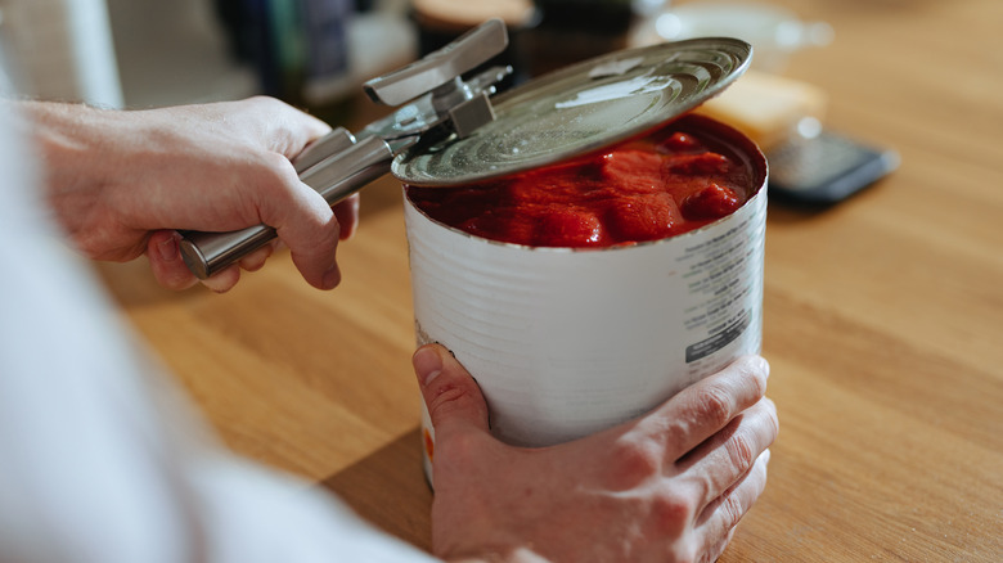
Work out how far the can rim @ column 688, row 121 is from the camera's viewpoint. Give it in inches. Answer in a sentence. The can rim @ column 688, row 121 sits about 24 inches away.
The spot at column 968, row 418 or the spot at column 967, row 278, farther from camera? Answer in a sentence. The farther one is the spot at column 967, row 278.
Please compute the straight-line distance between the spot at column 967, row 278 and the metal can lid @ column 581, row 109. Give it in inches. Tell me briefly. Close to 12 inches.
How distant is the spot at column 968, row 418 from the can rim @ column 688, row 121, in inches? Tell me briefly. Just about 8 inches.
